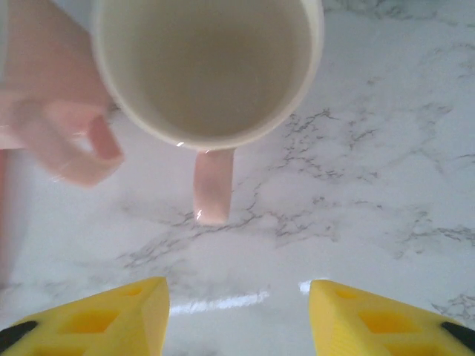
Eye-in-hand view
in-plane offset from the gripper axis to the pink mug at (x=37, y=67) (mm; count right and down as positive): (-78, -65)
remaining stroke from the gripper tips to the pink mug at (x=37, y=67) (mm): 49
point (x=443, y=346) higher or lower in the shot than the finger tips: lower
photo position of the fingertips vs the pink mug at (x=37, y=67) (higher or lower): lower
